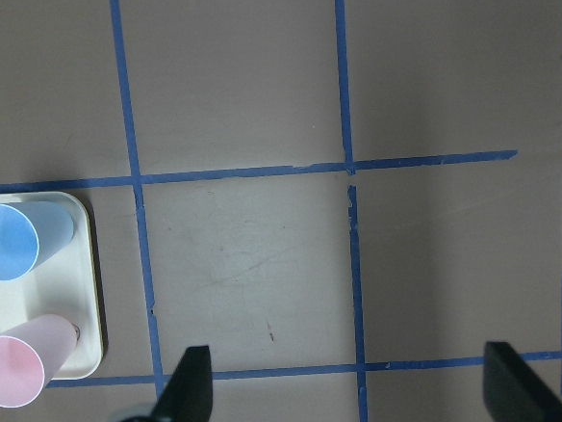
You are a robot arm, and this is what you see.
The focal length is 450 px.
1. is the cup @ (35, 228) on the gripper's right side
Nope
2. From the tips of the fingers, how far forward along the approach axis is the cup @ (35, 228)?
26.3cm
